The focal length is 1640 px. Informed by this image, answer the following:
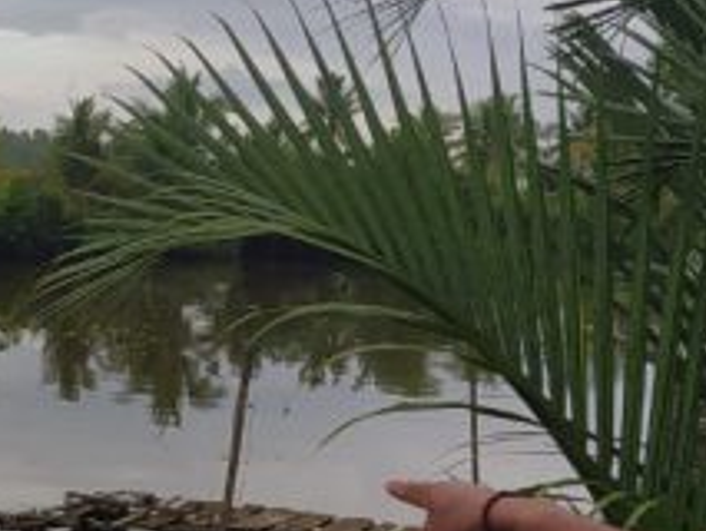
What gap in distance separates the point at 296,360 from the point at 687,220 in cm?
2775

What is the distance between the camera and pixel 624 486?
2359 mm

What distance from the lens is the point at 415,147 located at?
8.05 feet

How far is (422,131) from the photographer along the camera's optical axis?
249 centimetres

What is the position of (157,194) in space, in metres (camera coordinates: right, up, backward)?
(-0.32, 0.12, -2.66)

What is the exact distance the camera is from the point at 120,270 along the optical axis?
271 centimetres

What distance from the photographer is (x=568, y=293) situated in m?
2.36

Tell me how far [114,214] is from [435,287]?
2.55ft

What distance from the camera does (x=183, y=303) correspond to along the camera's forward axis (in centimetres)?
3947

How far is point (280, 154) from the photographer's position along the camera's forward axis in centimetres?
249

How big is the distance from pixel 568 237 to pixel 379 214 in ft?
0.87

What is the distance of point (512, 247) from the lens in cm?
238

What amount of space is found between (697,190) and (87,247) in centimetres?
99

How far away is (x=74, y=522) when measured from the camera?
11350 mm

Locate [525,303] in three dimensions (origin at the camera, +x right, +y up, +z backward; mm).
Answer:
(234, -55, -2366)

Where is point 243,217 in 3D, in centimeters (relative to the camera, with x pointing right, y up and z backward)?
(-17, 7, -248)
